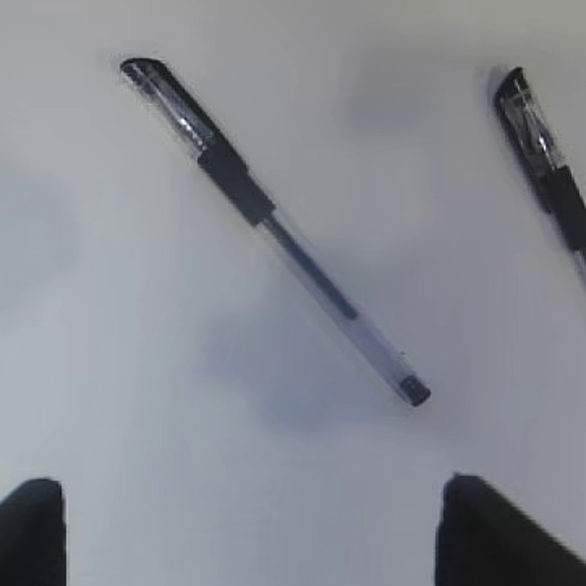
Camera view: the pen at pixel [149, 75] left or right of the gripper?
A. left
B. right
A
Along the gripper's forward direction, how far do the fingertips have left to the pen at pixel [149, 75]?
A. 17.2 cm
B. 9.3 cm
A
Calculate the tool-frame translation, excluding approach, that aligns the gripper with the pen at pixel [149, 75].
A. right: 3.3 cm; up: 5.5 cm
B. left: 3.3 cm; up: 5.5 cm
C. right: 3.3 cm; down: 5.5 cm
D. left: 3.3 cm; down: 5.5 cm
B
